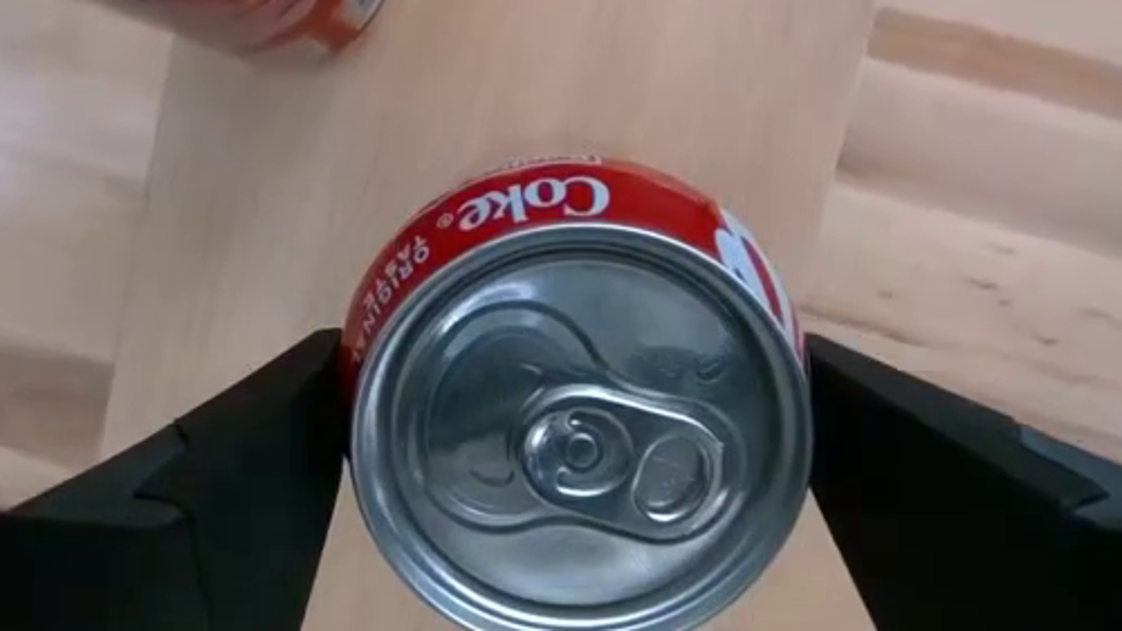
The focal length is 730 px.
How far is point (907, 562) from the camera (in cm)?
7.8
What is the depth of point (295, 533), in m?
0.08
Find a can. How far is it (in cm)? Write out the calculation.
Pixel: (580, 445)
Endpoints: (355, 397), (806, 397)
Span in pixels = 806 - 355 = 451 px
Real span ≈ 5.4 cm
Distance = focal length × real span / span in pixels = 730 × 5.4 / 451 = 8.7 cm
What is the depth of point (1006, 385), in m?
0.25
